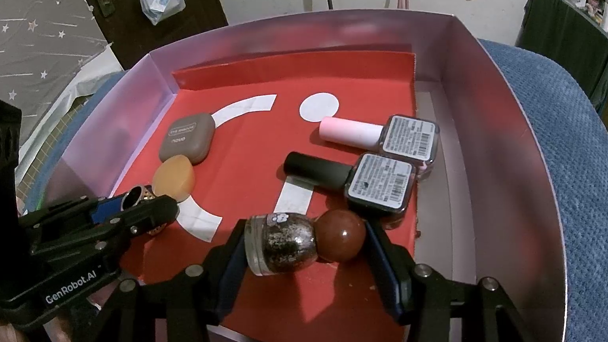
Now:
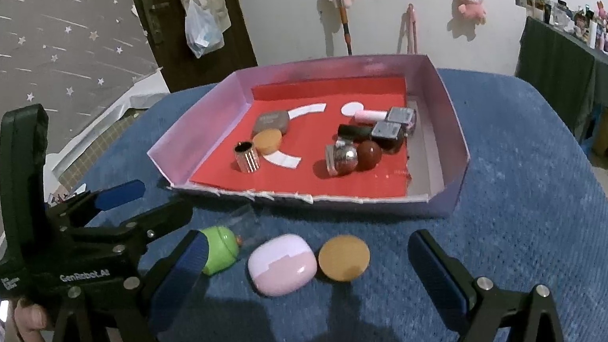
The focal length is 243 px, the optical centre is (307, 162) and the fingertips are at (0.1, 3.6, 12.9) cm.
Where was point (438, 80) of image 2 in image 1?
[485, 62]
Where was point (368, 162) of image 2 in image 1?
[337, 257]
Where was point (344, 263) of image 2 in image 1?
out of view
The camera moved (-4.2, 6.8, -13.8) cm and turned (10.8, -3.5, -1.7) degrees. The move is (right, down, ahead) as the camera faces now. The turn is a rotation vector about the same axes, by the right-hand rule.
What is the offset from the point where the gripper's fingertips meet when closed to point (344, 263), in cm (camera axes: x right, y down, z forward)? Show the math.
Match in image 1: out of view, so can't triangulate
Depth by eye ≈ 16.2 cm
Right of the camera ≈ 2.7 cm
Down from the camera ≈ 7.2 cm
Offset = (right, down, depth) - fingertips = (2.7, 7.2, 16.2) - (0.1, 3.6, 12.9) = (2.6, 3.6, 3.3) cm
Would closing now pinch that exact spot? no
